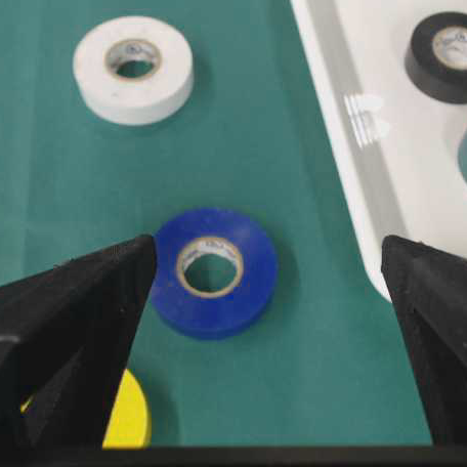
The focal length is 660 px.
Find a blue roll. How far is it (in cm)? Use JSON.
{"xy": [222, 231], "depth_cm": 38.2}
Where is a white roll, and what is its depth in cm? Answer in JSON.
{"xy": [122, 97], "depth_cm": 41.8}
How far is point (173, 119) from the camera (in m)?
0.434
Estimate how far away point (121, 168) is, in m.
0.415
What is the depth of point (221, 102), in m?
0.442
